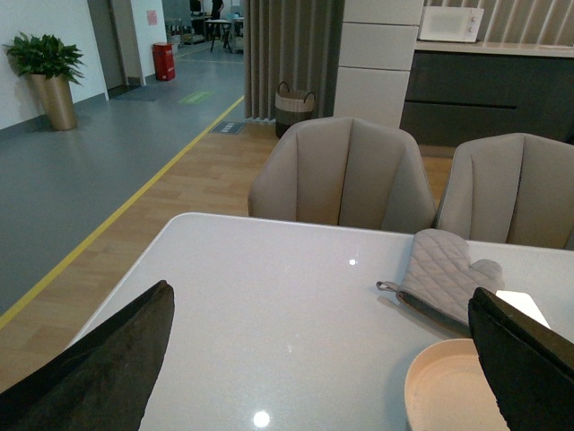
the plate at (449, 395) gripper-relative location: right: 20 cm / down: 34 cm / forward: 20 cm
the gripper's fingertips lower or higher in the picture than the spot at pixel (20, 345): higher
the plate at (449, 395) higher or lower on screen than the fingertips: lower
